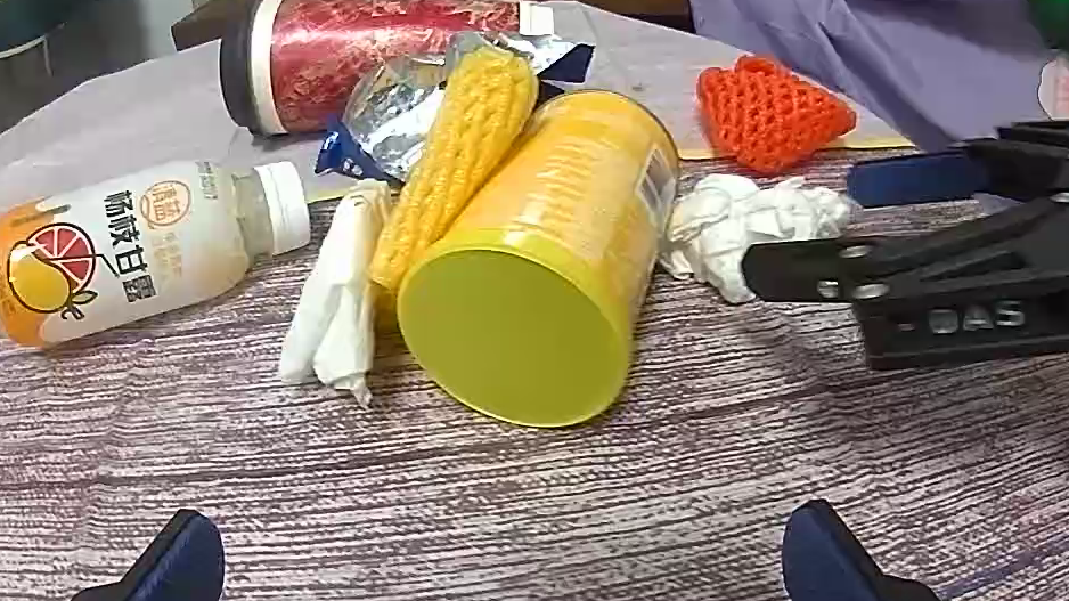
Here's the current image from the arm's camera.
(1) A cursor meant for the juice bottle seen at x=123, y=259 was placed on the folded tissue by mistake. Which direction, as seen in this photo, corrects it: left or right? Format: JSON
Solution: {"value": "left"}
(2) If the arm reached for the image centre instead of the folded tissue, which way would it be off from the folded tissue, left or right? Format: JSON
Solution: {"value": "right"}
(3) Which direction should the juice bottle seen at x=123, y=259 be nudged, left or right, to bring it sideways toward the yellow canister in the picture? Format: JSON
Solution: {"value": "right"}
